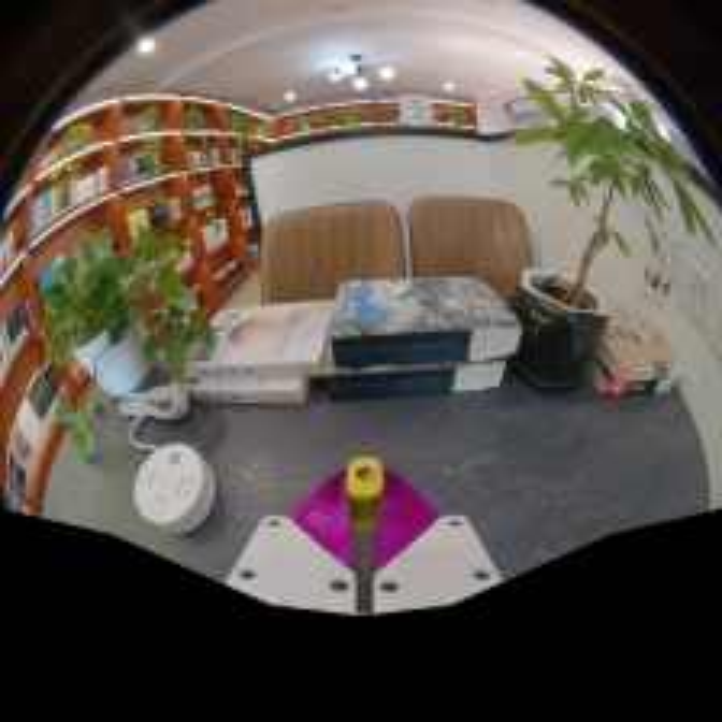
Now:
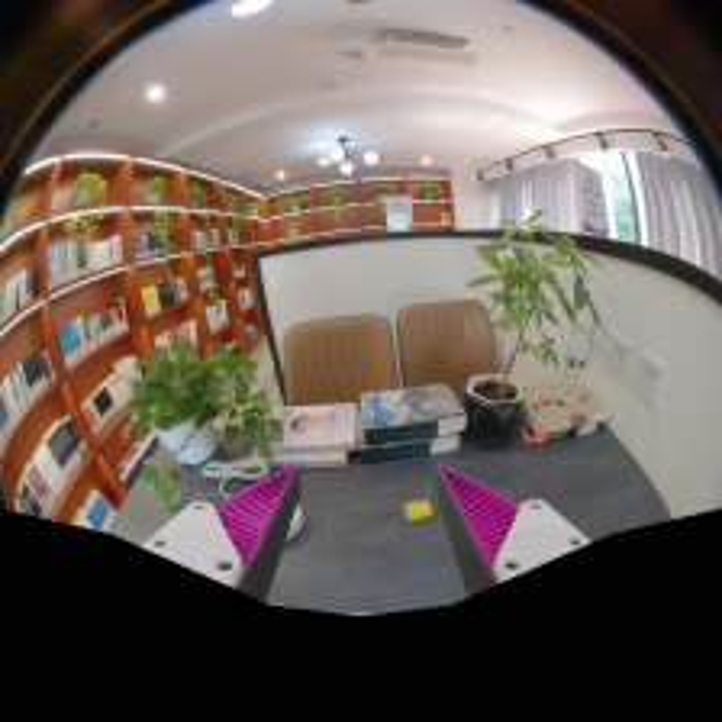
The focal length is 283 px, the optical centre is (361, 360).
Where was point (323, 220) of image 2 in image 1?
hidden
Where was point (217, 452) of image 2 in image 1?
[146, 380]
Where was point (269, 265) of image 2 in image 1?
[261, 165]
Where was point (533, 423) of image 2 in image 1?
[611, 362]
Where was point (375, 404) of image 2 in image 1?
[361, 297]
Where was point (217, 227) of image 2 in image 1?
[217, 146]
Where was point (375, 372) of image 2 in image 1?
[378, 274]
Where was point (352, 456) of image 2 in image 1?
[316, 386]
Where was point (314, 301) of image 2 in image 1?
[312, 201]
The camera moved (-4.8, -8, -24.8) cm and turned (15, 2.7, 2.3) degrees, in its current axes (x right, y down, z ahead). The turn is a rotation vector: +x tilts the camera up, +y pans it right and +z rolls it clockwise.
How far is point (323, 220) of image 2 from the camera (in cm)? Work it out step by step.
Match in image 1: hidden, so can't triangulate
Depth by eye ~ 438.7 cm
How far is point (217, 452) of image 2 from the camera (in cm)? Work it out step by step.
Match in image 1: (146, 380)
Lens distortion: too large to triangulate
Depth by eye ~ 60.6 cm
